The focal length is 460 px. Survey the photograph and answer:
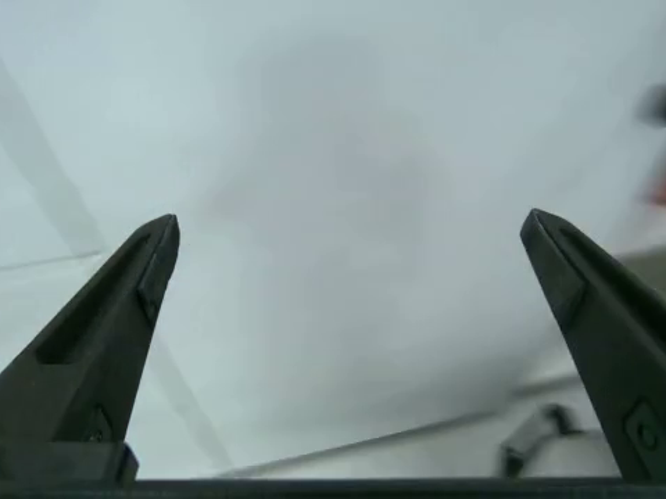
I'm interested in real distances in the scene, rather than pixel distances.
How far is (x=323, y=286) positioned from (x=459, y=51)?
0.154m

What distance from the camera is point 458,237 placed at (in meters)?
0.280

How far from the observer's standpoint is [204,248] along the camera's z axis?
0.233 metres

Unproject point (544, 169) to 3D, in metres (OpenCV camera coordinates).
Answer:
(0.117, -0.044, 0.251)

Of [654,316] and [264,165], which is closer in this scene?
[654,316]

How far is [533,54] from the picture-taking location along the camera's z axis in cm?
19.3

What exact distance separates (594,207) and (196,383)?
304mm

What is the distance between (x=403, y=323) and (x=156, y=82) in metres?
0.248

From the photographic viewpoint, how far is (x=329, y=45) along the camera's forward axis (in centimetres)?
16.8

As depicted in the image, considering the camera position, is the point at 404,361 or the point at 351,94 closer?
the point at 351,94

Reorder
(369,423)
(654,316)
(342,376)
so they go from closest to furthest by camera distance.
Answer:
1. (654,316)
2. (342,376)
3. (369,423)

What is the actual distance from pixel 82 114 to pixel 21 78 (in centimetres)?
2.1

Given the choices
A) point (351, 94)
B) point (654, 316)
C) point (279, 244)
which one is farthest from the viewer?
point (279, 244)

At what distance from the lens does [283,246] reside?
0.246 m

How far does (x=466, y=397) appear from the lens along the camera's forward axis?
54.7cm

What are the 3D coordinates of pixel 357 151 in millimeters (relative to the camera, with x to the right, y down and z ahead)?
(11, -45, 209)

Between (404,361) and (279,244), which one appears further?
(404,361)

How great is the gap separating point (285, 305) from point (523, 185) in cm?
15.9

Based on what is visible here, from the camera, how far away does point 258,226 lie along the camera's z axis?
23.0cm

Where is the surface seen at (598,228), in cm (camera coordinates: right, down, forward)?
(18.4, -1.5, 31.4)

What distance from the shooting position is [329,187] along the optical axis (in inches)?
8.71

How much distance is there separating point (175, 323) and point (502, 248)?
0.217 m

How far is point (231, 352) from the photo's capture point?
1.037ft
